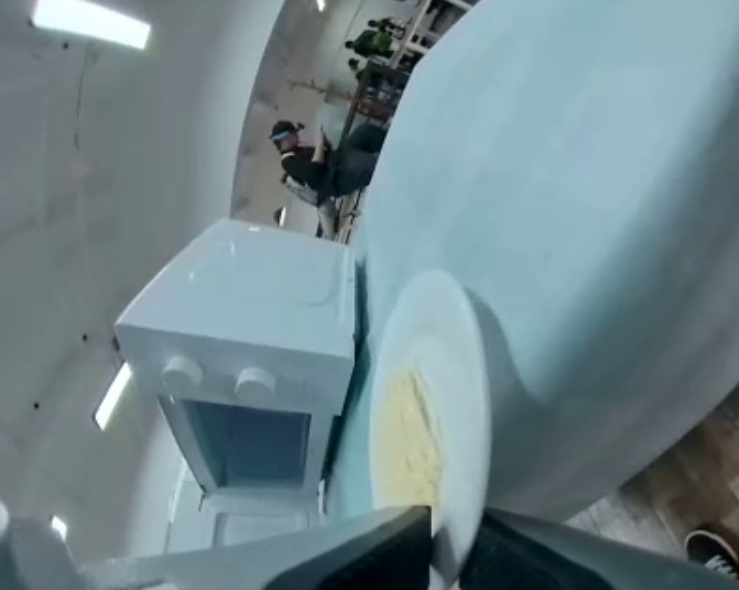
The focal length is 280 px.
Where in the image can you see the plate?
(462,381)

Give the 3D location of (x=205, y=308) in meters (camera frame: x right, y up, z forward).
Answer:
(-0.162, -0.007, 0.280)

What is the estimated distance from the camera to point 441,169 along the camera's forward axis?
0.637 ft

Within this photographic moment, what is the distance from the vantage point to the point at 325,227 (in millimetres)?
3111

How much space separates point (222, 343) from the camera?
25.6 centimetres

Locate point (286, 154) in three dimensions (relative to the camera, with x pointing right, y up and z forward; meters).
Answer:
(-0.785, 1.287, 2.653)

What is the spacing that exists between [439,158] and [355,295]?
211 mm

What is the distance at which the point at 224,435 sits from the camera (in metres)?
0.529

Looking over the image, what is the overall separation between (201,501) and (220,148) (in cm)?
409.0

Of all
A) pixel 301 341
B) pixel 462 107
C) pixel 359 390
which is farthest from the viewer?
pixel 359 390

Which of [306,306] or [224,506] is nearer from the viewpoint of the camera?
[306,306]

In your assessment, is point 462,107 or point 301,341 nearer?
point 462,107

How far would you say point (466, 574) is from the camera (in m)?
0.064

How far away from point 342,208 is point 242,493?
110.48 inches

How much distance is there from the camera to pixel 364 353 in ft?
1.063

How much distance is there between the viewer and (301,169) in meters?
2.633

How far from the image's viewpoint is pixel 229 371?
0.274 m

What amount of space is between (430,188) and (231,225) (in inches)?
14.39
